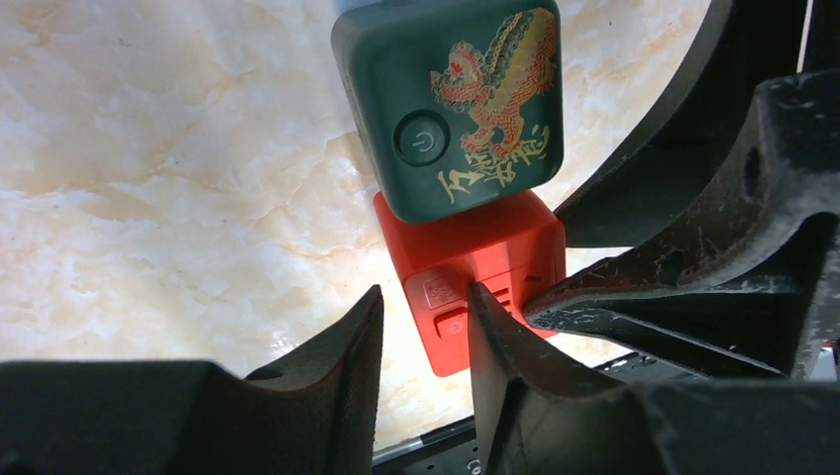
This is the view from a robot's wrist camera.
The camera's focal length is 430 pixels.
Query: To drag the red cube socket across to the dark green cube at pixel column 447, row 61, does it go up or down in the image?
Result: Up
Query: Would the fingertips stop short of being level with the dark green cube at pixel column 447, row 61 if the gripper moved 2 inches the way it points?
Result: No
Query: Along the gripper's pointing axis, does a displacement of 1 inch leave the fingertips short of the plane level with the red cube socket?
Result: No
Query: Looking across the image horizontally, which side of the red cube socket are the gripper fingers on?
Result: Left
